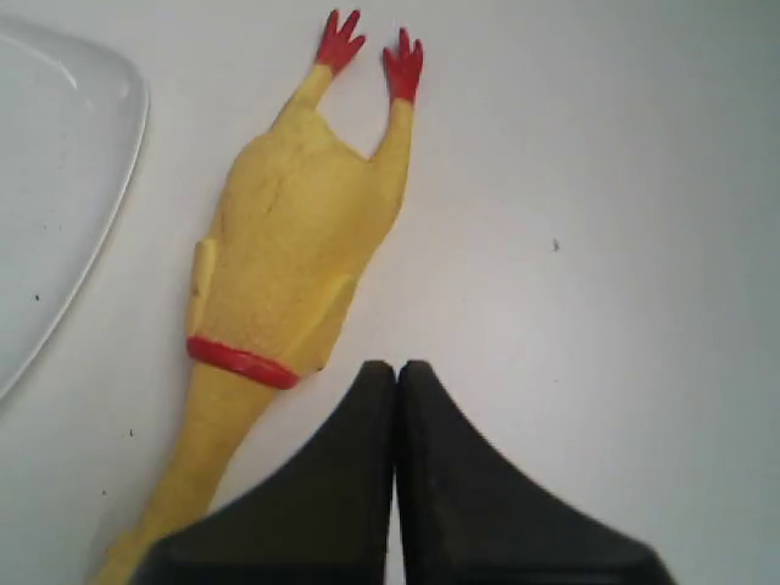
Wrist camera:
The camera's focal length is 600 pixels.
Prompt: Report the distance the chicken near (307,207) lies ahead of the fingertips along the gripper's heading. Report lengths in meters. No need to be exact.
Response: about 0.16 meters

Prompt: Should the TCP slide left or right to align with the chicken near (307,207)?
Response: left

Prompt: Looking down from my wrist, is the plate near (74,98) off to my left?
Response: yes

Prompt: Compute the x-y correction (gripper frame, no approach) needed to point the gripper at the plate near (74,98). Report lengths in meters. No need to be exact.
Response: left: 0.18 meters, up: 0.04 meters

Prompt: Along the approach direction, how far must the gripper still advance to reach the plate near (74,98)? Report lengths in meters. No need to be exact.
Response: about 0.27 meters

